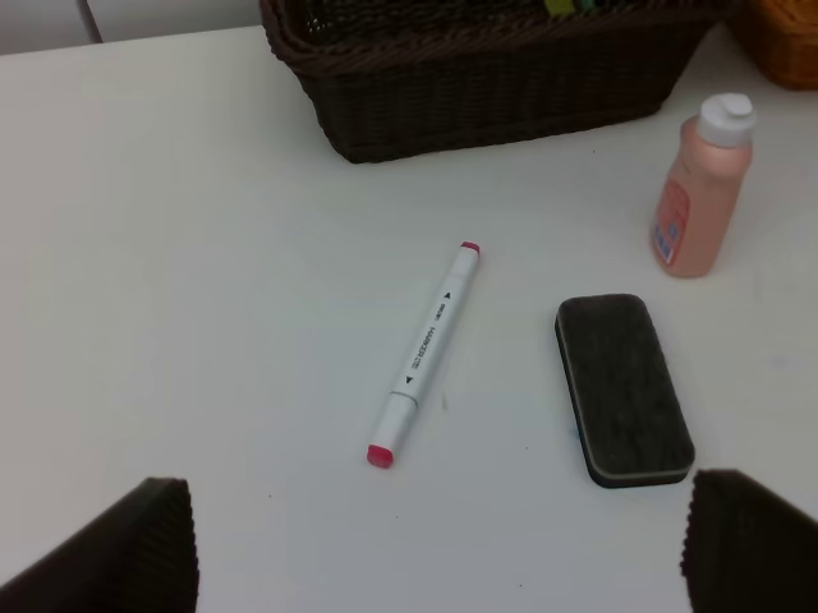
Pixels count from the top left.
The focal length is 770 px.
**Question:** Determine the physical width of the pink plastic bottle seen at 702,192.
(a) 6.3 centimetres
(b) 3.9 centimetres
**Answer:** (b)

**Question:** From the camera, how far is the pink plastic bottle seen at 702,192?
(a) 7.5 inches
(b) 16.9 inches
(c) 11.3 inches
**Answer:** (b)

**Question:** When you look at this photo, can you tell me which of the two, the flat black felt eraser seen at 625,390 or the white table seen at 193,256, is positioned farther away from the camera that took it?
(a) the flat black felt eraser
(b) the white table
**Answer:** (b)

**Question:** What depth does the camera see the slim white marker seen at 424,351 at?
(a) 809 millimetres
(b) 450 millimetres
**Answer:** (b)

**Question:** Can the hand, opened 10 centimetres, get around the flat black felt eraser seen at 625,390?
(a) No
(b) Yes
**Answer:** (b)

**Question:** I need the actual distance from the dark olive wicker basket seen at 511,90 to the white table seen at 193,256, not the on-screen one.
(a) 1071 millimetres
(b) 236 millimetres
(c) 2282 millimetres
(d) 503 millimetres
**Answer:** (b)

